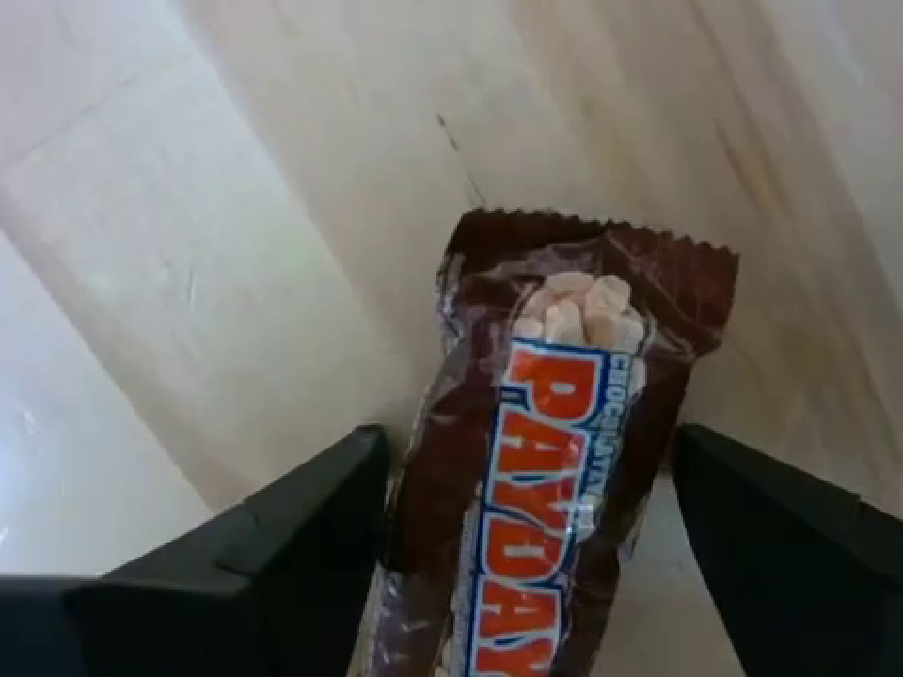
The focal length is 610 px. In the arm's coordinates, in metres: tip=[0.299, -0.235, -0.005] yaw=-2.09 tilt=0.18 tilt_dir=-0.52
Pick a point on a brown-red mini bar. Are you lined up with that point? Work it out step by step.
Brown-red mini bar: at (552, 469)
Where the gripper would land: (533, 450)
Offset right in the picture ~ 0.000 m
Offset up in the picture ~ 0.007 m (measured parallel to the ground, though from here the point appears below the landing spot)
Picture right, in the arm's axes = (cos(yaw), sin(yaw)) = (cos(-2.09), sin(-2.09)) = (-0.496, -0.868)
Picture up, in the arm's axes = (-sin(yaw), cos(yaw)) = (0.868, -0.496)
Move = offset right * picture right + offset up * picture up = 0.000 * (-0.496, -0.868) + 0.007 * (0.868, -0.496) = (0.006, -0.003) m
Goal = tip + move = (0.299, -0.235) + (0.006, -0.003) = (0.305, -0.238) m
Distance to move = sqrt(0.006**2 + (-0.003)**2) = 0.007 m
Lined up (within 0.02 m)? 0.007 < 0.02, so yes
